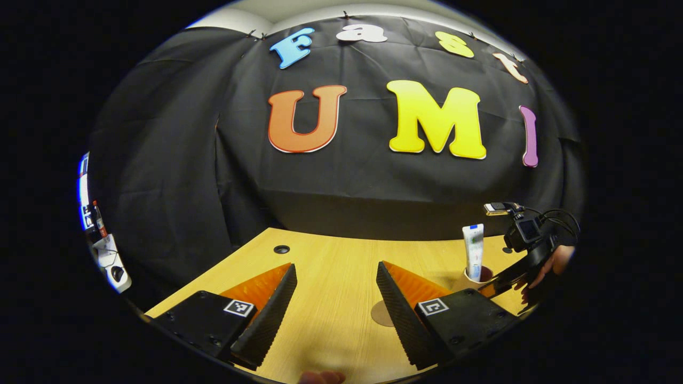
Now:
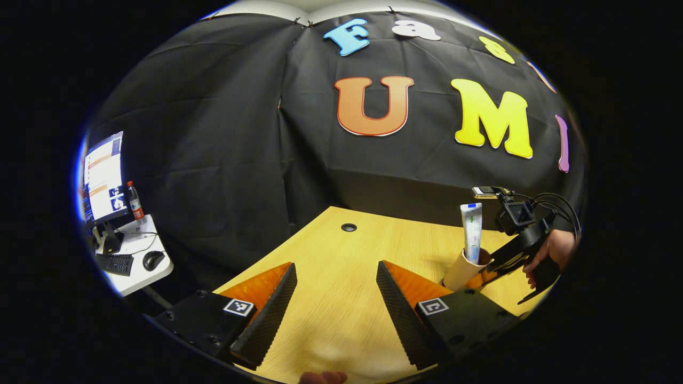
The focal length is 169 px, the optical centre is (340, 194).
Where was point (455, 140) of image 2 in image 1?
[390, 149]
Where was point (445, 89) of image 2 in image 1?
[380, 93]
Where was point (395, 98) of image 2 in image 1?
[325, 109]
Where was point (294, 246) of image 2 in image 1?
[225, 269]
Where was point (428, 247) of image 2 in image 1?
[365, 266]
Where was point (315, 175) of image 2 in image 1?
[249, 195]
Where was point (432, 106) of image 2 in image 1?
[365, 114]
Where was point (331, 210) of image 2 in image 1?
[267, 232]
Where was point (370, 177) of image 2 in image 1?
[299, 195]
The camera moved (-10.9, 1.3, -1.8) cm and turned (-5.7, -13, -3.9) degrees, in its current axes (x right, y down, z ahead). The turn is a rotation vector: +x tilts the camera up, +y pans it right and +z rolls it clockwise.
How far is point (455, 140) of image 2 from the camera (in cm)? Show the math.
In image 1: (390, 149)
Lens distortion: too large to triangulate
Estimated depth ≈ 43.5 cm
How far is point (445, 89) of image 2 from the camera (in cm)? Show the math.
In image 1: (380, 93)
Lens distortion: too large to triangulate
Estimated depth ≈ 39.6 cm
